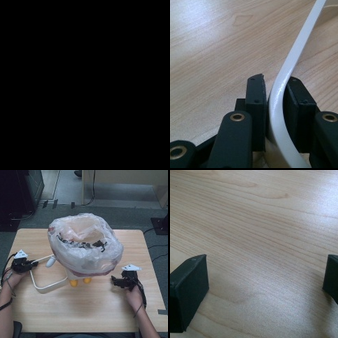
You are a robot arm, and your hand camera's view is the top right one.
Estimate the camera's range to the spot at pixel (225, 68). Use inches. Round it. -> 5
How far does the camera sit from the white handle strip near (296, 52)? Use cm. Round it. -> 9
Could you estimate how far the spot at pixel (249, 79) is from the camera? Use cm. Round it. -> 10
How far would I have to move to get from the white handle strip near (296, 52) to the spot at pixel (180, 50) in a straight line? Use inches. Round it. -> 3
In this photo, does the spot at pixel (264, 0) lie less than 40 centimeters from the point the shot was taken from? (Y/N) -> Y.
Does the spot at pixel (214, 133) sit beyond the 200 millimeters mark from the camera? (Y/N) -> N.
